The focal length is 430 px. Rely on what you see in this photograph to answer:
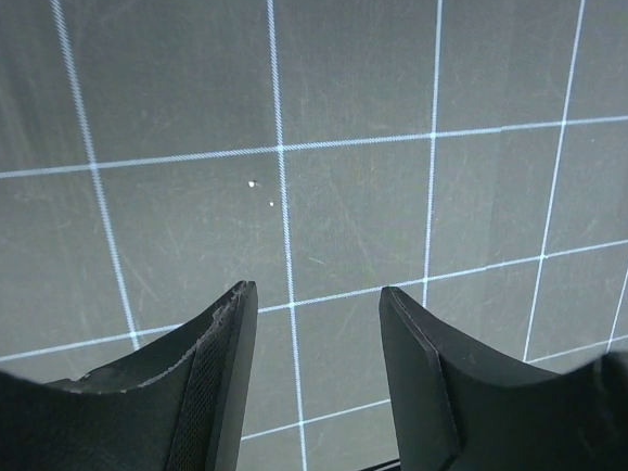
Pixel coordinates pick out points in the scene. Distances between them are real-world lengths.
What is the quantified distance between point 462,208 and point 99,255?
24.4 centimetres

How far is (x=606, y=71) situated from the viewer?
0.30 m

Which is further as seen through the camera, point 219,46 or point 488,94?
point 488,94

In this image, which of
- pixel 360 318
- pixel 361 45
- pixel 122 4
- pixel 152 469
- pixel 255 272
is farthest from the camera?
pixel 360 318

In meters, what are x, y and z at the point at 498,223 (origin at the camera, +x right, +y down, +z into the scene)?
(0.142, -0.010, 0.322)

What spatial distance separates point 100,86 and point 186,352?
19.0cm

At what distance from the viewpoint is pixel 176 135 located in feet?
0.79

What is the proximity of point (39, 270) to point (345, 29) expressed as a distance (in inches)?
8.80

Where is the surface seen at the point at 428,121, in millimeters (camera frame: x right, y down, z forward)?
(76, -75, 279)

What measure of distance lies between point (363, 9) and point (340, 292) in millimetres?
182

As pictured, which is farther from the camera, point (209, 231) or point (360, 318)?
point (360, 318)

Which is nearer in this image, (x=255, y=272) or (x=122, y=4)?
(x=122, y=4)

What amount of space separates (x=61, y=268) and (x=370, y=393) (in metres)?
0.24

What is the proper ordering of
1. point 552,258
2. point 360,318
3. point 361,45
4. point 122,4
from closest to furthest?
point 122,4, point 361,45, point 360,318, point 552,258

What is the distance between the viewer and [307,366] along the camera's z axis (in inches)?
12.58

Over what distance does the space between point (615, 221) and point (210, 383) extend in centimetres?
39.0

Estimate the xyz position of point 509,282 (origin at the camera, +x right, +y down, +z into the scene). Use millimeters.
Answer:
(162, 39, 346)

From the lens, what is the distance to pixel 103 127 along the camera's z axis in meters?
0.23

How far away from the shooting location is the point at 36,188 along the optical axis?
232 millimetres

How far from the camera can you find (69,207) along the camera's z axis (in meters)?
0.24

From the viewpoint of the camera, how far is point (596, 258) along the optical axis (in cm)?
36.5

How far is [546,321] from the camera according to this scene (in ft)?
1.23

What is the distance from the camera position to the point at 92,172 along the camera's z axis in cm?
23.6
